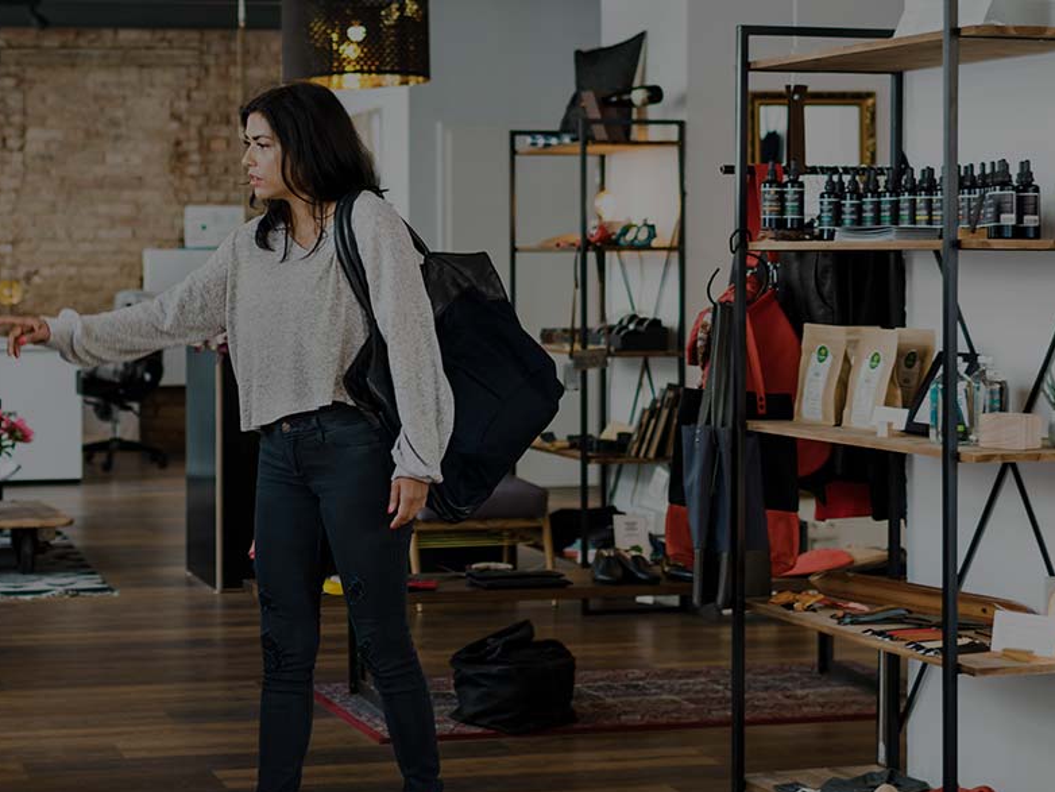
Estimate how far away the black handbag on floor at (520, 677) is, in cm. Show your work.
Endpoints: (452, 677), (576, 677)
True size ≈ 32.0 cm
Apparent size = 576 − 452 = 124 px
Focal length ≈ 2040 px
Distance = focal length × true size / apparent size = 2040 × 32.0 / 124 = 526.5 cm
